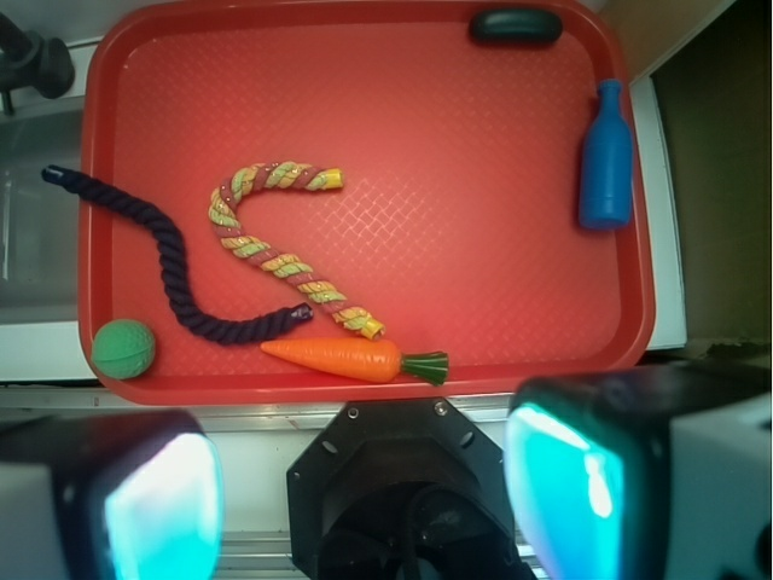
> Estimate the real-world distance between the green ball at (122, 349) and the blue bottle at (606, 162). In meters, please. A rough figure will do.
It comes to 0.37 meters.
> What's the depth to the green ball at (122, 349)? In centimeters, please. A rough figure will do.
The green ball at (122, 349) sits about 27 centimeters away.
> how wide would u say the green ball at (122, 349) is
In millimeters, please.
Something like 42 millimeters.
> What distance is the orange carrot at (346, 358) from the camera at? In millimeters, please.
Estimated at 275 millimeters.
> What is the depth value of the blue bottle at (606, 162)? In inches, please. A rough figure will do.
Looks like 11 inches.
